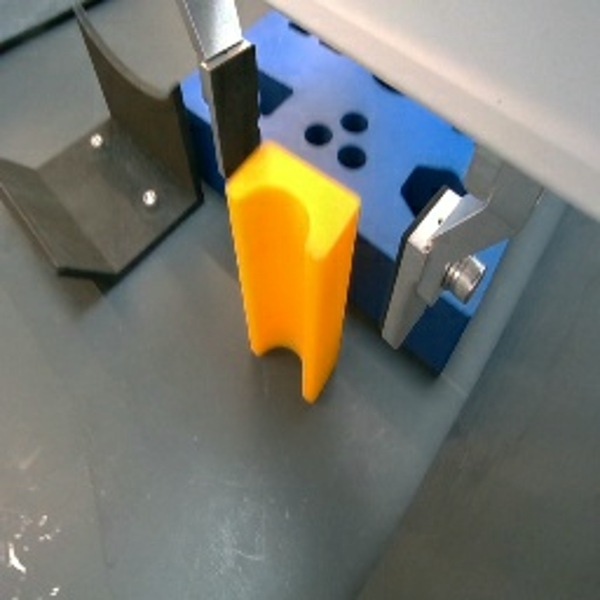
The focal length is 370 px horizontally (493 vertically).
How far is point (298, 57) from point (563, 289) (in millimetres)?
214

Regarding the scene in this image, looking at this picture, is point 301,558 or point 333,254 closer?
point 333,254

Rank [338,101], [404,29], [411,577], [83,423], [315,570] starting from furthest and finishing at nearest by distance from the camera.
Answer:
[338,101] → [83,423] → [315,570] → [411,577] → [404,29]

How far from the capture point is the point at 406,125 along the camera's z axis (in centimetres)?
24.0

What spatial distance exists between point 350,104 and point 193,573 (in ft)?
0.756

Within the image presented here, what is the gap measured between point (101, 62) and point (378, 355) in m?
0.258

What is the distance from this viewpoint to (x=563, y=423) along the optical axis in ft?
0.517

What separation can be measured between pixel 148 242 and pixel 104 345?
2.41 inches

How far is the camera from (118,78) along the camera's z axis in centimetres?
26.3

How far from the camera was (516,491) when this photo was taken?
0.494ft

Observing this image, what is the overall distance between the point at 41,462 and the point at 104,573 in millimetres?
61

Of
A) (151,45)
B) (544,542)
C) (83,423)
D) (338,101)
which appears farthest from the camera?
(151,45)

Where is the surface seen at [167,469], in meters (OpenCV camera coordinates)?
(-0.068, 0.069, 0.196)

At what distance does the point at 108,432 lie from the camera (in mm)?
205

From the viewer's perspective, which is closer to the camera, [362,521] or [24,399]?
[362,521]

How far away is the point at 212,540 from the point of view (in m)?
0.181

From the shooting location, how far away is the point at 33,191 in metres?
0.261

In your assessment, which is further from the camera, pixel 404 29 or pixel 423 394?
pixel 423 394

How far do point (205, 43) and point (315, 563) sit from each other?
17.4 centimetres

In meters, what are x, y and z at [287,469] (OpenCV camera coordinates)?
(-0.003, 0.068, 0.196)

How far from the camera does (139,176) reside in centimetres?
28.5

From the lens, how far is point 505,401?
0.184m

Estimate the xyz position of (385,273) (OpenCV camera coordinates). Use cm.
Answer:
(5.1, -1.1, 20.3)
